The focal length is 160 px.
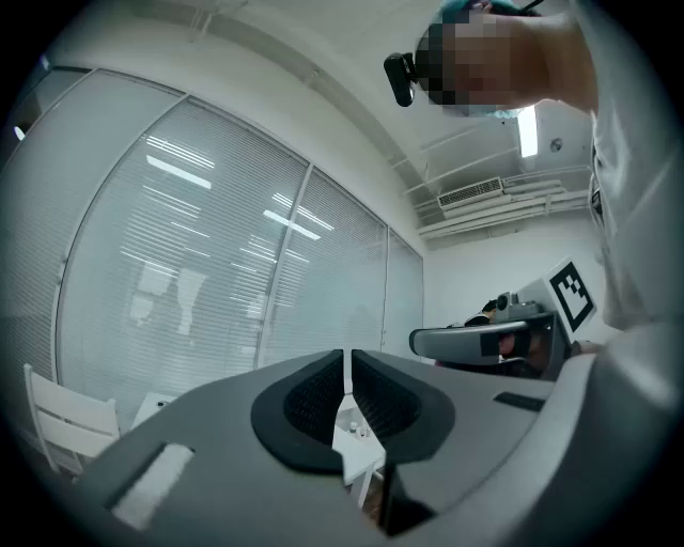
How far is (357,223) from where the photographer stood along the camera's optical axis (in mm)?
1453

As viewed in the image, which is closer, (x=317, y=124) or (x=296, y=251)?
(x=296, y=251)

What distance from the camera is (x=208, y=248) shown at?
65.7 cm

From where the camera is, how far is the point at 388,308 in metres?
1.598

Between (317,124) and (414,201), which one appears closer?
(317,124)

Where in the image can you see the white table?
(356, 442)

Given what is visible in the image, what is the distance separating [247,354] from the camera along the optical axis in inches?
28.33

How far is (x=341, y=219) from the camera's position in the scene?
1.318 metres

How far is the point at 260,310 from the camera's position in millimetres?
808

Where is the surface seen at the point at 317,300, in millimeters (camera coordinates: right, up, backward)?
(-168, -187, -1059)

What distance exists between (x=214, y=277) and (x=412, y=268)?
7.043 ft

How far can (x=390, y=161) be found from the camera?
2.100 metres

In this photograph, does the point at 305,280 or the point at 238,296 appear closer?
the point at 238,296

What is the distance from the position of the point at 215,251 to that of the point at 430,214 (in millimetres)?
2996

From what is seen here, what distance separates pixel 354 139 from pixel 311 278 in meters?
1.792

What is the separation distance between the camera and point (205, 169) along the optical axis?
2.092 ft

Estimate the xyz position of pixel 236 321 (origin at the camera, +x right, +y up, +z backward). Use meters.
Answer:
(-0.539, -0.245, -0.714)

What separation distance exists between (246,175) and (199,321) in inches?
33.37
